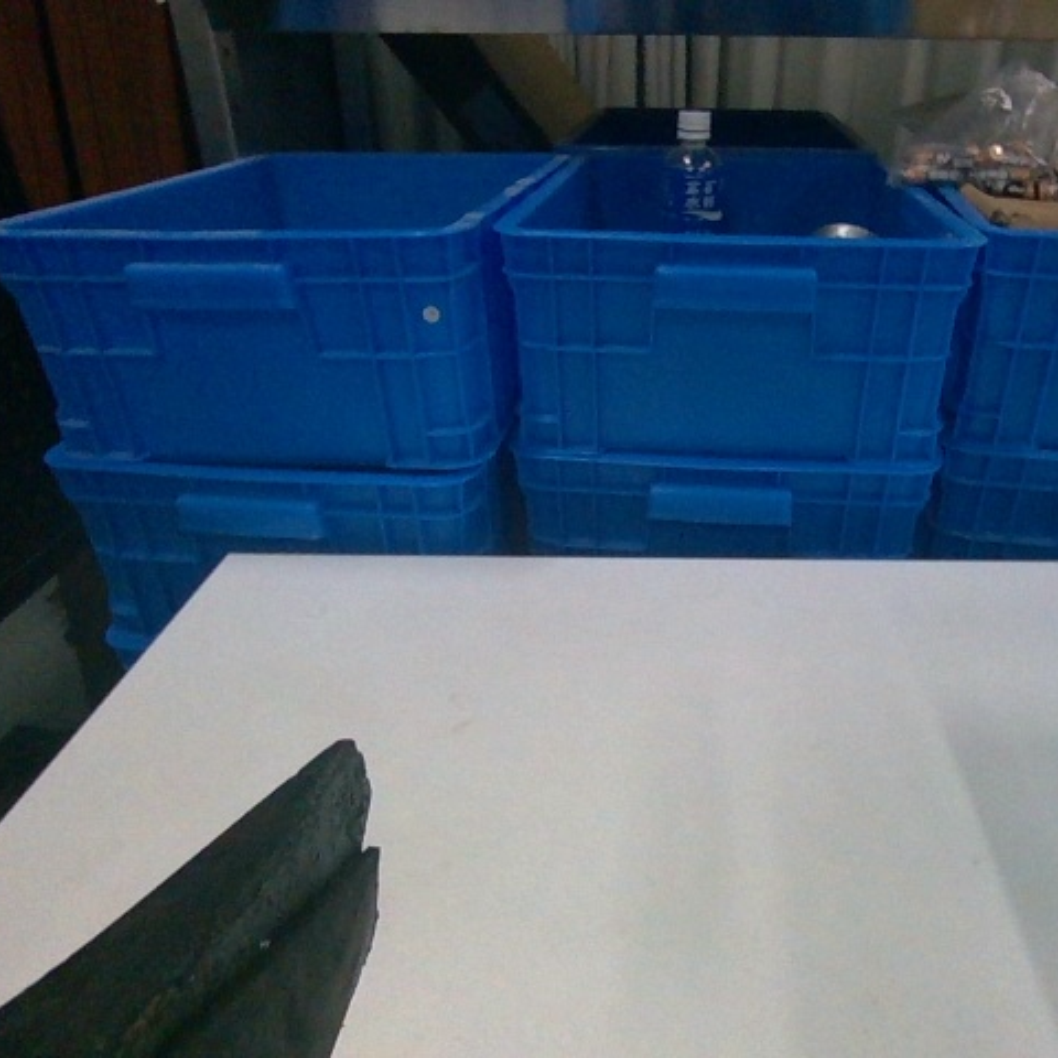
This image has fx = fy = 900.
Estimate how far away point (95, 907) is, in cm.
37.6
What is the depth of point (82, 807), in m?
0.42
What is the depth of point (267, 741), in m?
0.47
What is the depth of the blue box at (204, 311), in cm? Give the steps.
Real span ≈ 31.4 cm
Edge pixels: (23, 311), (512, 311)
Apparent span = 512 − 23 = 489 px
Depth = focal length × real span / apparent span = 900 × 31.4 / 489 = 57.8 cm
